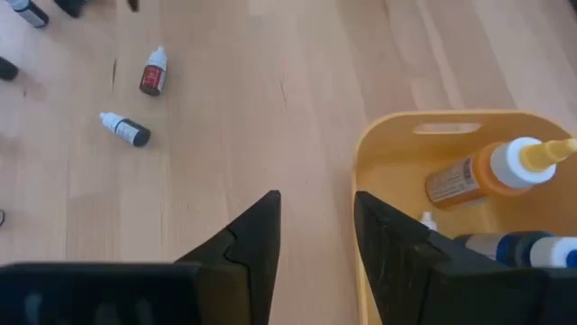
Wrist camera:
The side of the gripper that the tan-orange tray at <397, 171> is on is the right.
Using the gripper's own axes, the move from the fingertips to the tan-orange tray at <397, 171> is 8.6 cm right, 4.4 cm down and 14.2 cm forward.
